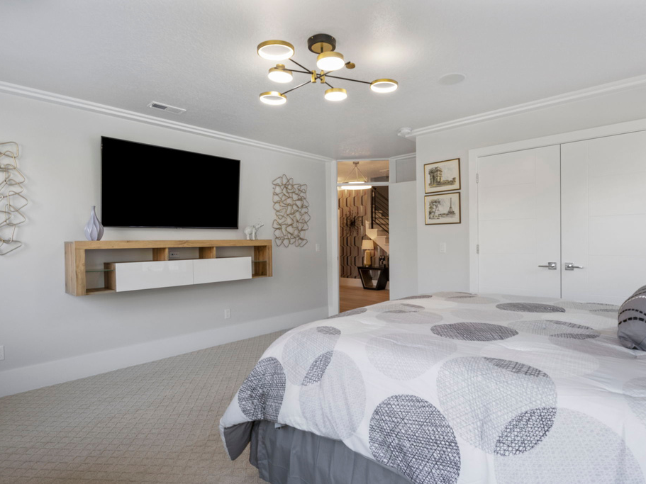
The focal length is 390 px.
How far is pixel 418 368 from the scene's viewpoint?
1.29 m

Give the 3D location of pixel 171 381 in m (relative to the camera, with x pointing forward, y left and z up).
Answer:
(3.25, 1.25, -1.16)

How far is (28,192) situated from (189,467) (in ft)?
8.31

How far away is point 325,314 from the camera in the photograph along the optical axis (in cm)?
564

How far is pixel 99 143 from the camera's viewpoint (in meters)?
3.52

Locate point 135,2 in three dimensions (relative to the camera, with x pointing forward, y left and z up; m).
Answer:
(1.98, 0.94, 1.20)

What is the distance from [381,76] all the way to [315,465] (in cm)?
251

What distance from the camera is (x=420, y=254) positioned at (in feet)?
14.1

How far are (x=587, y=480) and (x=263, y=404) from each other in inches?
45.6

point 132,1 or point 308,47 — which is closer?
point 132,1

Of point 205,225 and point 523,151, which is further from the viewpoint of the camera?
point 205,225

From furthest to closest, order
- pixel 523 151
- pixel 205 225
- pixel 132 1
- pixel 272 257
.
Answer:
1. pixel 272 257
2. pixel 205 225
3. pixel 523 151
4. pixel 132 1

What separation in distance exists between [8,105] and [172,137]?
4.28ft

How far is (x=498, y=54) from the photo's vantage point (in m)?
2.51

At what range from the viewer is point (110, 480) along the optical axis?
1890mm

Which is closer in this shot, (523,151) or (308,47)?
(308,47)

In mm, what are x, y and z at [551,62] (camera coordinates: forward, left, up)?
(2611, -1560, 1225)

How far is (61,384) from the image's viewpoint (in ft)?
10.6

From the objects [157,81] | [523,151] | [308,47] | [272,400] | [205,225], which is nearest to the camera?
[272,400]

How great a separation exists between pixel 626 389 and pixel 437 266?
10.5ft

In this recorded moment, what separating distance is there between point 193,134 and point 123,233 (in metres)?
1.28

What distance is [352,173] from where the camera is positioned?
19.5 ft

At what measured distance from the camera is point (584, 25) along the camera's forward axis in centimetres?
217
